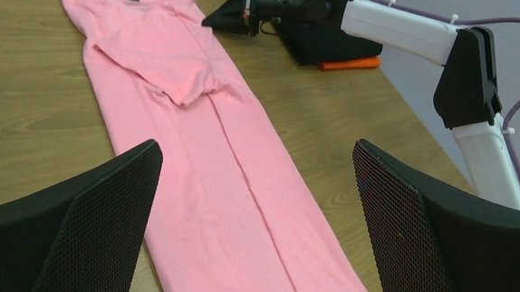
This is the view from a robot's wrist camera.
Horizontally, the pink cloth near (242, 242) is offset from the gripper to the left.
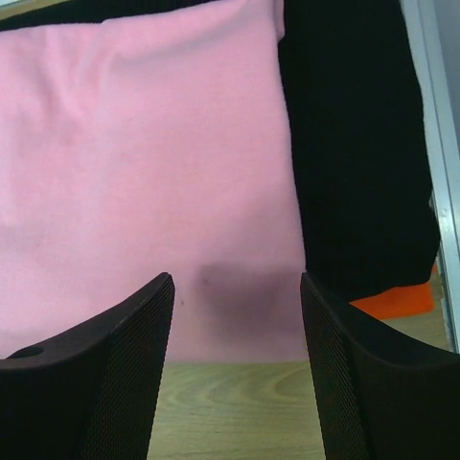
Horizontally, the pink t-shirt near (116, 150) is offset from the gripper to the left.
